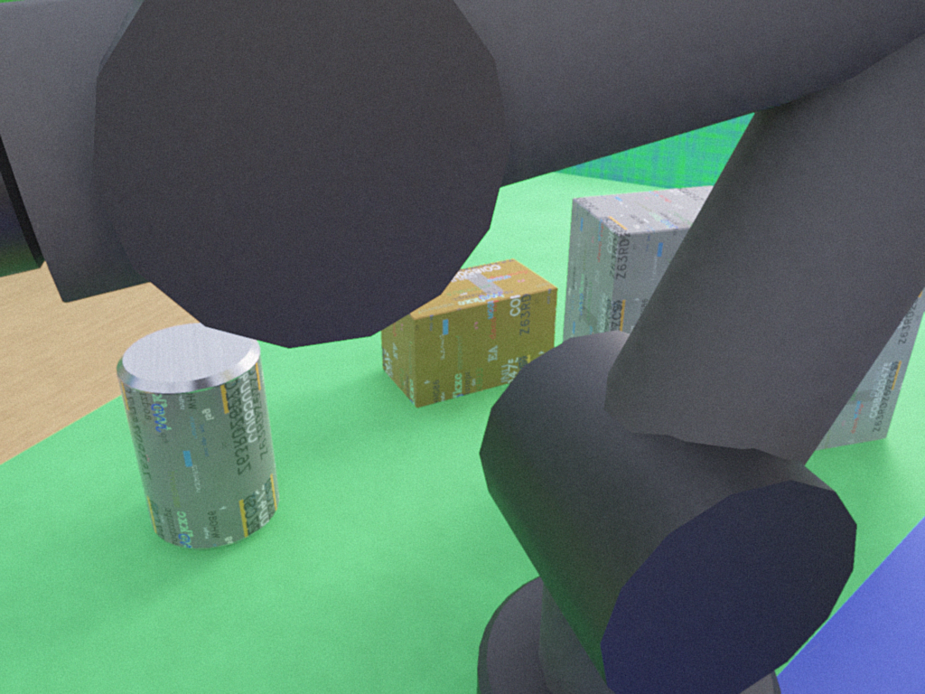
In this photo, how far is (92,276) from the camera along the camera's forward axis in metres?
0.199

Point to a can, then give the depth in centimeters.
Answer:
(200, 435), 41.7 centimeters

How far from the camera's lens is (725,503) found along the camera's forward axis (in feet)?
0.782

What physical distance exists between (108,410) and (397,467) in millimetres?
223

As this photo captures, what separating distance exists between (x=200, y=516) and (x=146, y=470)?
3.8cm

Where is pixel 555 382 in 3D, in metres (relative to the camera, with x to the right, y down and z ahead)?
(0.035, 0.014, 0.307)

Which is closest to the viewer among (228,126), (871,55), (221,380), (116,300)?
(228,126)

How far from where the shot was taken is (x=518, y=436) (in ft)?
1.005

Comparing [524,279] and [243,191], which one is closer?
[243,191]

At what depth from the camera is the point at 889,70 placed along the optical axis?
0.228 meters

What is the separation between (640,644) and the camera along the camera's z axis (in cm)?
25.5

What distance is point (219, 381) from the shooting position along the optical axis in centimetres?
41.1

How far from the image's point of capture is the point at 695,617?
0.849ft

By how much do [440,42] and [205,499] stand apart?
1.052 feet

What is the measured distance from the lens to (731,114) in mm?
233

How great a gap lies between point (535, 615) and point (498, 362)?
260 millimetres

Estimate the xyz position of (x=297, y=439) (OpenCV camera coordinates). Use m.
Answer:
(-0.112, 0.063, 0.553)

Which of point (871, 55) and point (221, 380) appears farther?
point (221, 380)
